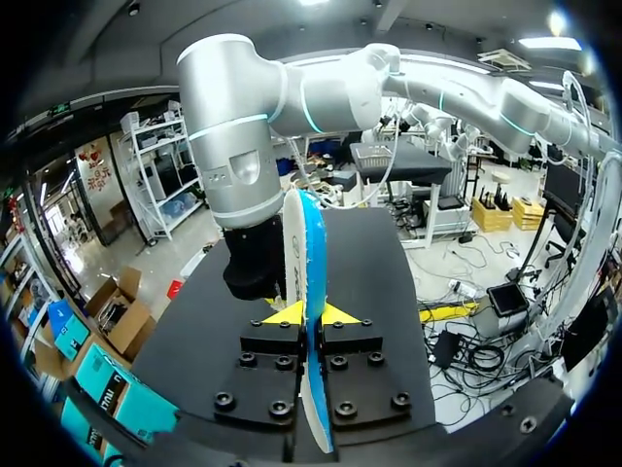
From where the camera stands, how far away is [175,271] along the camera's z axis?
1897 millimetres

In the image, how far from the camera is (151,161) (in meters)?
2.175

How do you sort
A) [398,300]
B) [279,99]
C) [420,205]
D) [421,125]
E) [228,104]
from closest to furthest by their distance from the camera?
[228,104] → [279,99] → [398,300] → [421,125] → [420,205]

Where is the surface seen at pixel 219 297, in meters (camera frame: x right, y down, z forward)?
(-0.263, 0.193, 0.512)

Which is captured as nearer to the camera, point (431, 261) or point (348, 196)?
point (431, 261)

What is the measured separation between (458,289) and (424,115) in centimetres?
124.4

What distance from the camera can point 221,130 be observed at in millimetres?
174

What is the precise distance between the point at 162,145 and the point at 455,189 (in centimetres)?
405.0

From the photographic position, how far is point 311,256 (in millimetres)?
92

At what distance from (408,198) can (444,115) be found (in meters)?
1.216

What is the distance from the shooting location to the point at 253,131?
191 millimetres

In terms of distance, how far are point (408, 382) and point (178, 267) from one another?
2426mm

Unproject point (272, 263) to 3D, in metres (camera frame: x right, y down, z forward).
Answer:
(-0.053, 0.045, 0.263)

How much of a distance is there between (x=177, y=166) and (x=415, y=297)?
384.1 cm

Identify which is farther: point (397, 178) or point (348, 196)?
point (348, 196)

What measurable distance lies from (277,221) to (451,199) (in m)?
1.940

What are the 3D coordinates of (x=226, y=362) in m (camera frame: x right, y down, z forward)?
(-0.181, 0.282, 0.337)

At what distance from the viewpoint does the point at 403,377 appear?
0.264 m

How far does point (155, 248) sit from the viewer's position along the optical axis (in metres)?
2.450

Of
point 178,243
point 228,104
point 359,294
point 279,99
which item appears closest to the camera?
point 228,104

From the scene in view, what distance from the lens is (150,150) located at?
2.182 meters

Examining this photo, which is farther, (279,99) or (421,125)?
(421,125)

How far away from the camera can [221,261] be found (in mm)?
662
